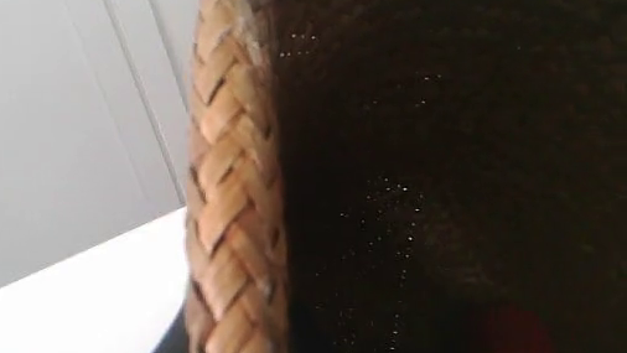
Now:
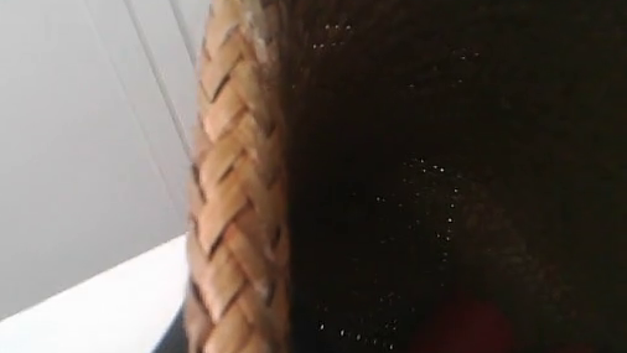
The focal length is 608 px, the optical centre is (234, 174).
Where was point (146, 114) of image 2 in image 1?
[115, 100]
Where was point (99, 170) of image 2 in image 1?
[65, 157]
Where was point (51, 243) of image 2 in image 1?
[13, 233]
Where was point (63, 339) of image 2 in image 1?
[25, 332]
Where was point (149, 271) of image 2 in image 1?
[115, 263]
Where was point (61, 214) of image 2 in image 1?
[24, 203]
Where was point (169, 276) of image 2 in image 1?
[136, 267]
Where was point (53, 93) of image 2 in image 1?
[17, 75]
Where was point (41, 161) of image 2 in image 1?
[3, 147]
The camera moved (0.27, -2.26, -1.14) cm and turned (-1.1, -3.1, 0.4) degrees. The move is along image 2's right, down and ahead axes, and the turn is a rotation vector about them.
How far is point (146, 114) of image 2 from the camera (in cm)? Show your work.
Match in image 1: (115, 100)
Lens distortion: small
Without the rotation = (115, 100) rotated by (1.1, 3.1, -0.4) degrees = (148, 90)
Disparity in y = 90 − 114 = -24 px
Pixels from centre = 90 − 174 = -84 px
Depth = (focal length × move down − pixels from centre × move ahead) / disparity = (608 × (-2.26) − (-84) × (-1.14)) / (-24) = (-1374.08 − 95.76) / (-24) = -1469.84 / (-24) = 61.2 cm
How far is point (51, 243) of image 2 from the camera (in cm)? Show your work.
Match in image 1: (13, 233)
Lens distortion: small
Without the rotation = (13, 233) rotated by (1.1, 3.1, -0.4) degrees = (50, 222)
Disparity in y = 222 − 243 = -21 px
Pixels from centre = 222 − 174 = 48 px
Depth = (focal length × move down − pixels from centre × move ahead) / disparity = (608 × (-2.26) − 48 × (-1.14)) / (-21) = (-1374.08 − (-54.72)) / (-21) = -1319.36 / (-21) = 62.8 cm
